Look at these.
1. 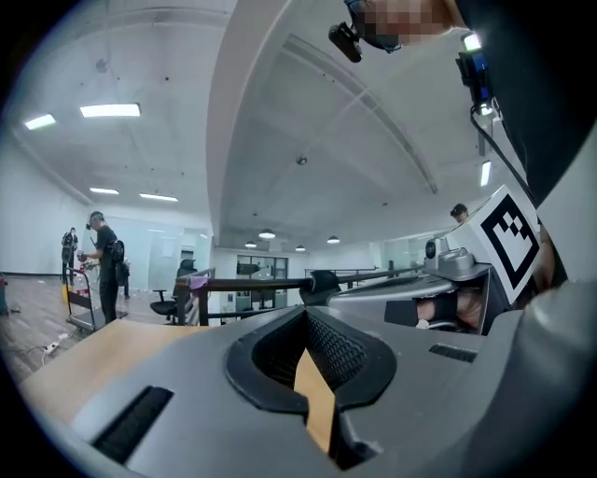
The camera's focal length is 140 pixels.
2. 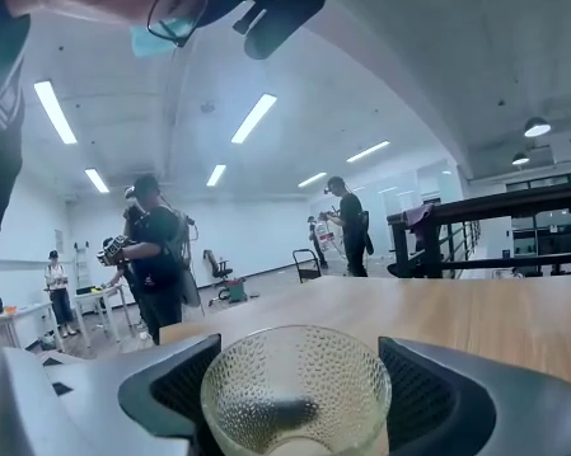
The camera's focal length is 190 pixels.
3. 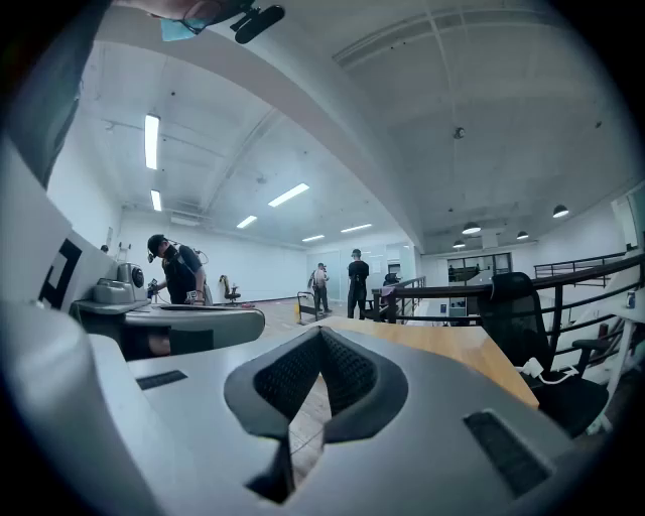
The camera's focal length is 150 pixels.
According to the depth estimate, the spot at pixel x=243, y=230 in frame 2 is 20.9 feet from the camera.
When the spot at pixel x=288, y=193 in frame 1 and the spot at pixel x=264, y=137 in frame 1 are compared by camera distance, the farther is the spot at pixel x=288, y=193 in frame 1.
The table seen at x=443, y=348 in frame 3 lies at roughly 1.9 feet from the camera.
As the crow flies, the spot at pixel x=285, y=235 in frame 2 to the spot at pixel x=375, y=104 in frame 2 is 15.8 feet.
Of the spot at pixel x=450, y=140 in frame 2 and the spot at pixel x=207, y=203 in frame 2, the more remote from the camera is the spot at pixel x=207, y=203 in frame 2.
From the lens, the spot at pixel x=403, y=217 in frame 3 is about 8.7 feet away.
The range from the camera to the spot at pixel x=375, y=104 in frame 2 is 12.1 feet.
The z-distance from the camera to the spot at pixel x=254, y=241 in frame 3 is 20.7 feet.
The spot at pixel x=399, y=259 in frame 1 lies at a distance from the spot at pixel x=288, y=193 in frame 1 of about 17.3 feet.
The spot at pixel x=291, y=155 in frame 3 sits 9.6 feet from the camera.
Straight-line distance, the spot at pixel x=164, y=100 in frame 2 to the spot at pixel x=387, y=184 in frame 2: 18.7 feet.
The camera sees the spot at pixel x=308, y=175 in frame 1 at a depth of 10.8 feet.
